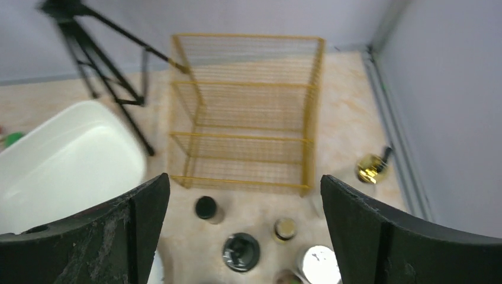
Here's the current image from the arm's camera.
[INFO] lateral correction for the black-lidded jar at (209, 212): Left.
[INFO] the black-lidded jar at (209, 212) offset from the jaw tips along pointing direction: 116 millimetres.
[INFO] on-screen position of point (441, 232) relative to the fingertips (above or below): Below.
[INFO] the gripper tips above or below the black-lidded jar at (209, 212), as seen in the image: Above.
